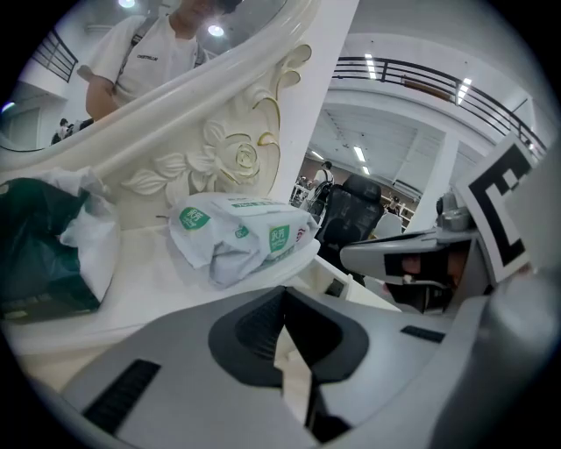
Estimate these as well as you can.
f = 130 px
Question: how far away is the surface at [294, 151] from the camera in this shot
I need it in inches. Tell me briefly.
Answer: In this image, the depth of the surface at [294, 151] is roughly 12.1in.

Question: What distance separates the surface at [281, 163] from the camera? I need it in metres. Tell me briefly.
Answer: The surface at [281, 163] has a depth from the camera of 0.296m.

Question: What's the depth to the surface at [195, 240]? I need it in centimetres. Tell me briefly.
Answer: The surface at [195, 240] lies at roughly 9.3cm from the camera.

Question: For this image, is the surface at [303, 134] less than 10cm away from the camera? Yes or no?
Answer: no

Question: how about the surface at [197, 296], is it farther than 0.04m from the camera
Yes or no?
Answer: yes

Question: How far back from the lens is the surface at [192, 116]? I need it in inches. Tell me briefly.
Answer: The surface at [192, 116] lies at roughly 3.7in from the camera.

